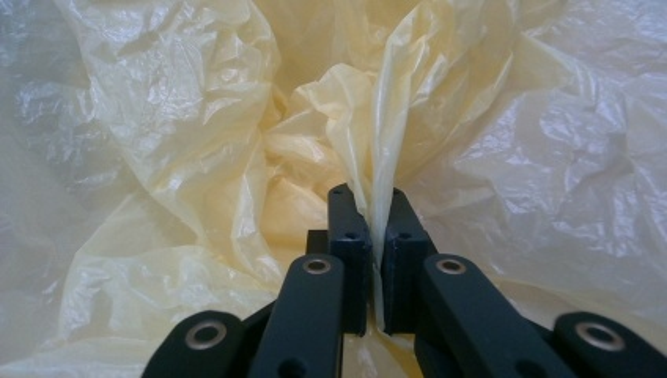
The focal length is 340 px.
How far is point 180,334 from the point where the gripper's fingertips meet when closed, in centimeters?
6.7

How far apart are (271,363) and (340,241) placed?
0.117 ft

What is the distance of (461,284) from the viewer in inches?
2.66

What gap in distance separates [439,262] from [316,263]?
2.7cm

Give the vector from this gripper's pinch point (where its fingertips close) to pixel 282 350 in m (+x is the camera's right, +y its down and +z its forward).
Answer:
(-0.017, 0.016, -0.061)

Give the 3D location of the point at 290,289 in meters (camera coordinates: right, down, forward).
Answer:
(-0.008, 0.019, 0.067)

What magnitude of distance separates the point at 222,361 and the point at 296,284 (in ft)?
0.066

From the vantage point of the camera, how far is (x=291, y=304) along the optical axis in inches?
2.45

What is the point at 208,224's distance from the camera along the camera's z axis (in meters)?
0.167

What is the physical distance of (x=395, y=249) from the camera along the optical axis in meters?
0.080

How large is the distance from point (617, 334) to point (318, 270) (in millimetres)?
54

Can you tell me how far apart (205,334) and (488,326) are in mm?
48

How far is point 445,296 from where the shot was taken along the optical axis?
2.51 inches

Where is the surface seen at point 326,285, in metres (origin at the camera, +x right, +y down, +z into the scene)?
(-0.001, 0.019, 0.068)

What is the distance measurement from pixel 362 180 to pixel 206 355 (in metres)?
0.064

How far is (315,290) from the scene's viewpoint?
0.217ft

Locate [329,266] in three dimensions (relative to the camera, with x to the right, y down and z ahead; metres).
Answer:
(-0.001, 0.017, 0.074)

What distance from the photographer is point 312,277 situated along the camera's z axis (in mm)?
70

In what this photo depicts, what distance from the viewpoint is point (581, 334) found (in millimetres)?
57

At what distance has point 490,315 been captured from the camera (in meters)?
0.058
